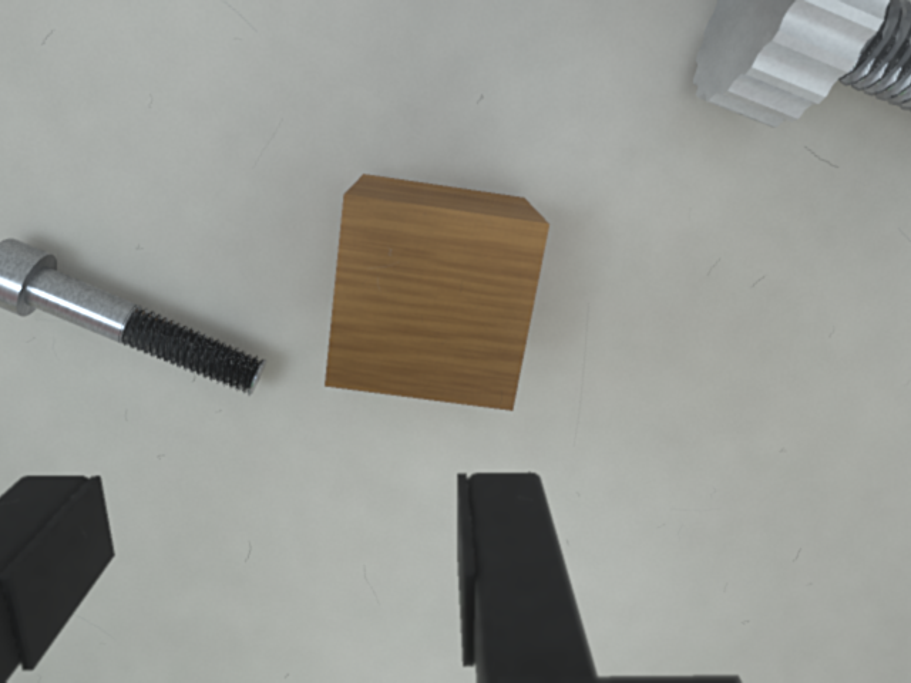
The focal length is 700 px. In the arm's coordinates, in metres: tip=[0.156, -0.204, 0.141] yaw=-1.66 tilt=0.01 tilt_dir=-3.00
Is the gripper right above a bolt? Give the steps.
Bolt: at (43, 288)
Where the gripper would land: (340, 358)
Gap right in the picture ≈ -0.081 m
Gap up in the picture ≈ 0.010 m
Picture right, in the arm's axes = (cos(yaw), sin(yaw)) = (cos(-1.66), sin(-1.66)) = (-0.089, -0.996)
Picture up, in the arm's axes = (-sin(yaw), cos(yaw)) = (0.996, -0.089)
Move = gap right * picture right + gap up * picture up = -0.081 * (-0.089, -0.996) + 0.010 * (0.996, -0.089) = (0.017, 0.080) m
Goal = tip + move = (0.156, -0.204) + (0.017, 0.080) = (0.173, -0.124) m
Length of the move = sqrt(0.017^2 + 0.080^2) = 0.082 m
Lined up (within 0.02 m)? 0.082 >= 0.02, so no
